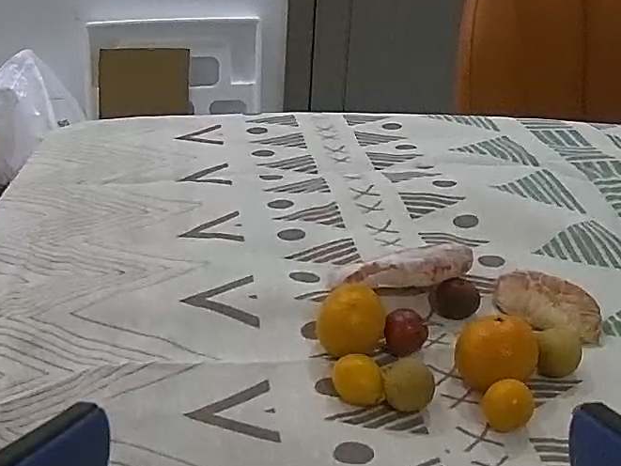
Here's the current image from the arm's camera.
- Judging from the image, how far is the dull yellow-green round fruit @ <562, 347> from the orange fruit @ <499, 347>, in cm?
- The distance is about 4.0 cm.
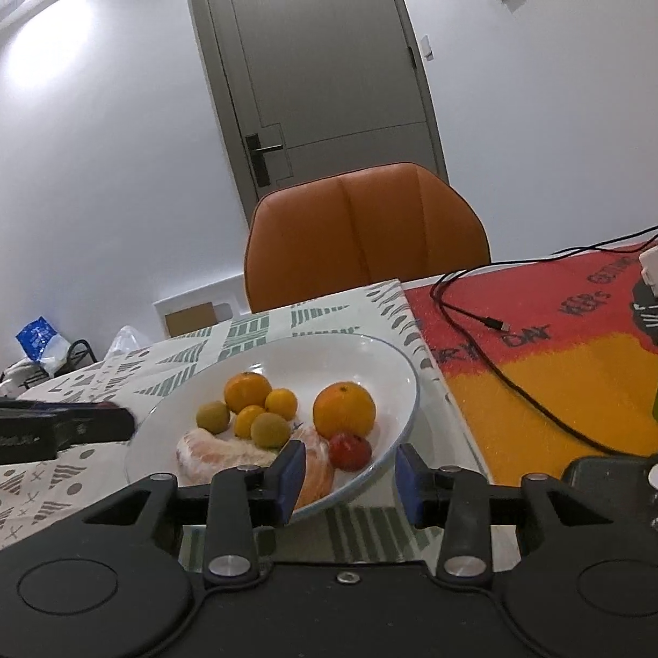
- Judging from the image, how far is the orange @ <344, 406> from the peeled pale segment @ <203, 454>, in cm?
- The distance is about 9.8 cm.
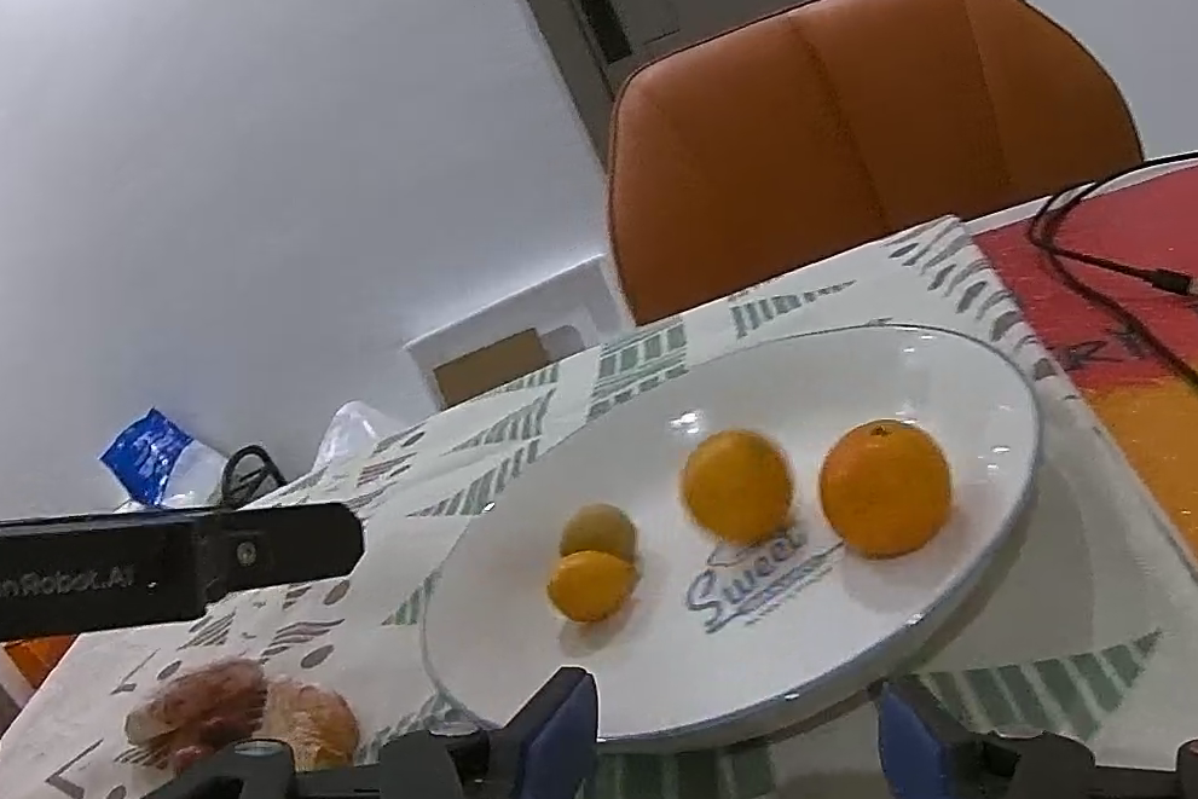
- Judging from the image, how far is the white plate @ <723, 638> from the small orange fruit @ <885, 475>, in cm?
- The distance is about 6.9 cm.
